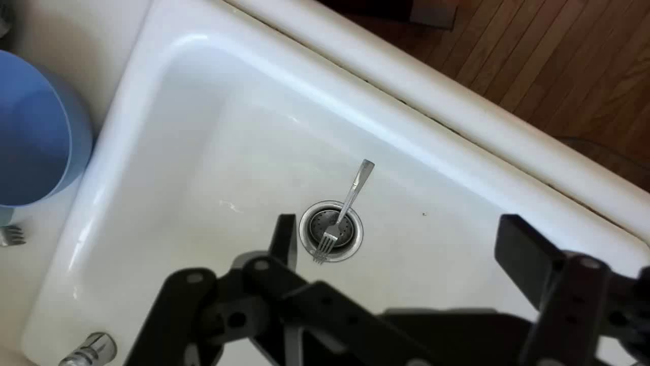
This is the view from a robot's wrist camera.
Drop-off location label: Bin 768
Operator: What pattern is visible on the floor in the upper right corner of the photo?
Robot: Narrow parallel wooden planks
Operator: quick q: the fork near [350, 201] under 1000 millimetres from the cam?
Robot: yes
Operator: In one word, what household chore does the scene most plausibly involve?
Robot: Dishwashing
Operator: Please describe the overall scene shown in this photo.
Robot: The photo looks down into a white sink, where a metal fork lies across the drain. A blue container stands on the white surface to the left, and part of a faucet is visible at the lower left. Black gripper parts extend into view along the bottom, and a wooden floor can be seen at the upper right.
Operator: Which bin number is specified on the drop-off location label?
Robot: Bin 768
